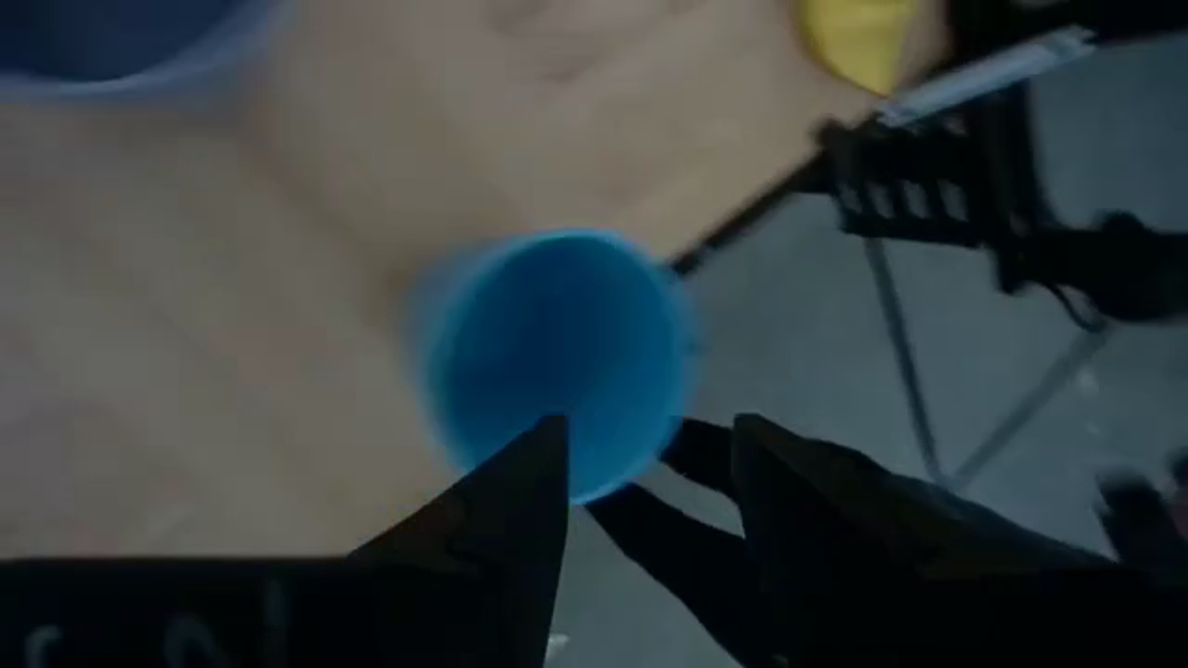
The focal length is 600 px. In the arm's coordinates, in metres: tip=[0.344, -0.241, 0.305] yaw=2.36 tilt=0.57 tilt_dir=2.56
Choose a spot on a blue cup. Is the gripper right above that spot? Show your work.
Blue cup: at (550, 314)
Going straight down, the gripper lands at: (408, 305)
Offset right in the image ≈ 0.029 m
Offset up in the image ≈ 0.005 m
Image right, in the arm's axes = (cos(yaw), sin(yaw)) = (cos(2.36), sin(2.36)) = (-0.710, 0.704)
Image up, in the arm's axes = (-sin(yaw), cos(yaw)) = (-0.704, -0.710)
Move = offset right × image right + offset up × image up = 0.029 × (-0.710, 0.704) + 0.005 × (-0.704, -0.710) = (-0.024, 0.017) m
Goal = tip + move = (0.344, -0.241) + (-0.024, 0.017) = (0.320, -0.224) m
Distance to move = √((-0.024)² + 0.017²) = 0.029 m
Lined up (within 0.02 m)? 0.029 ≥ 0.02, so no
